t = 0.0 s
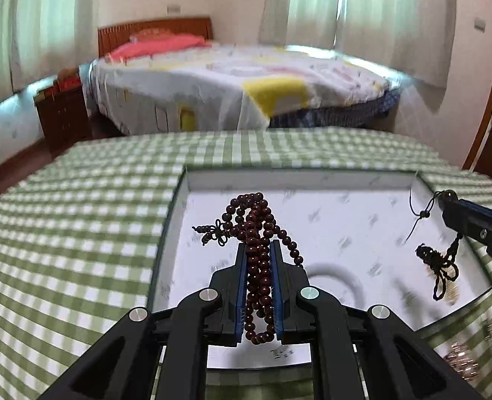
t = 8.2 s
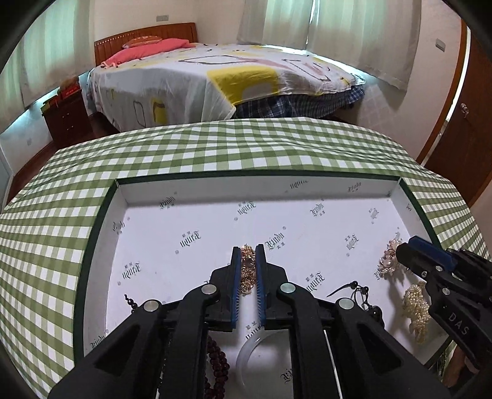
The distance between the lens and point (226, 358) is 10 centimeters.
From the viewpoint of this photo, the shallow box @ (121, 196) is 16 centimeters away.
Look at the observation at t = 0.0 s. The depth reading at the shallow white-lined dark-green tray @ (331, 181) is 28 centimeters.
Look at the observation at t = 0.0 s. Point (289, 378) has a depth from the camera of 13 centimeters.
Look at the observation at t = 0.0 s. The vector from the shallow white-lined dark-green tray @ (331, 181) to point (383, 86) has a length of 125 centimeters.
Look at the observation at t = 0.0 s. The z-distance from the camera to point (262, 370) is 13 centimeters.
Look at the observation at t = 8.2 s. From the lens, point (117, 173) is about 20 centimeters away.
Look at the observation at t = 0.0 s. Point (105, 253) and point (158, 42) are 207 centimeters apart.
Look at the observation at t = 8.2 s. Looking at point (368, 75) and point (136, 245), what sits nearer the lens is point (136, 245).
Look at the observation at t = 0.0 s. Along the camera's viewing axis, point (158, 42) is 157 centimeters out.
